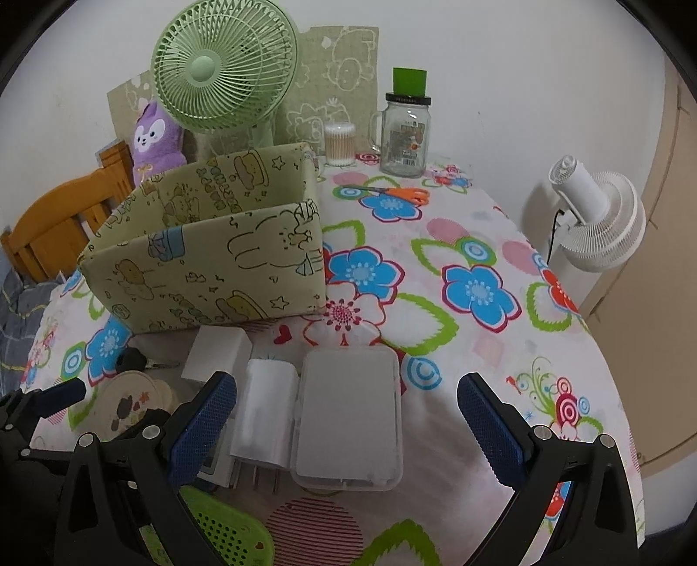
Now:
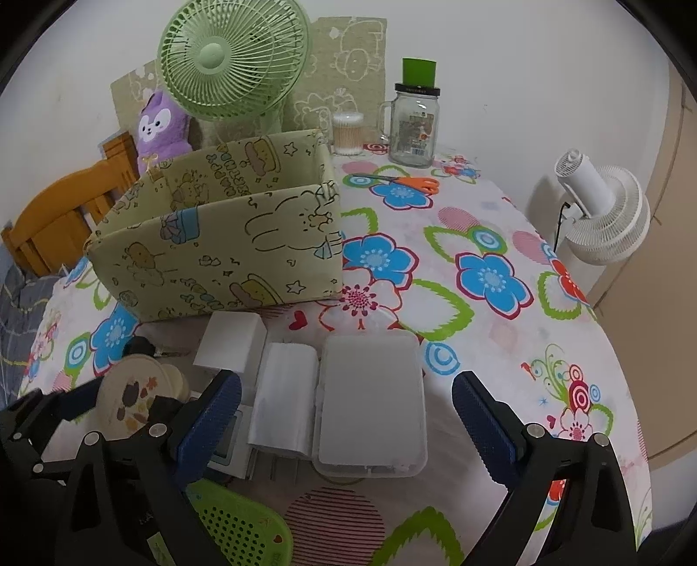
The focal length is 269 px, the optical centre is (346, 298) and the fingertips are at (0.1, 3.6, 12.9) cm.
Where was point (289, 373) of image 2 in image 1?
[269, 388]
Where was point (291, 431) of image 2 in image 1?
[270, 444]
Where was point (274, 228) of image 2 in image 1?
[255, 247]
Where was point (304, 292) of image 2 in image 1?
[288, 307]
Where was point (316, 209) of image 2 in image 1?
[295, 228]
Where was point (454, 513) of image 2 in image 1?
[433, 526]
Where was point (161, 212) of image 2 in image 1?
[151, 228]
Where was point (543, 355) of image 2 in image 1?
[529, 369]
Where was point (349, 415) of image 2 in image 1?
[326, 429]
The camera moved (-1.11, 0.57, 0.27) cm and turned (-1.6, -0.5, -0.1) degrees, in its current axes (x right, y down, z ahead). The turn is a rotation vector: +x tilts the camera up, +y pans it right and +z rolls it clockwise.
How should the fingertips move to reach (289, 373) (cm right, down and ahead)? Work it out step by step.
In image 1: (269, 388)
Lens distortion: too large to triangulate
Depth: about 13.1 cm
Right of the camera: about -2.9 cm
Down from the camera: about 3.9 cm
From the fingertips = (right, down, depth) - fingertips = (-2.9, 3.9, 13.1) - (0.1, 3.6, 12.9) = (-3.0, 0.3, 0.2) cm
Between the fingers? maybe
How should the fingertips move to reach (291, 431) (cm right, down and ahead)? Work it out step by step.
In image 1: (270, 444)
Lens distortion: too large to triangulate
Depth: about 11.3 cm
Right of the camera: about -2.6 cm
Down from the camera: about 6.2 cm
From the fingertips = (right, down, depth) - fingertips = (-2.6, 6.2, 11.3) - (0.1, 3.6, 12.9) = (-2.7, 2.6, -1.6) cm
Between the fingers? no
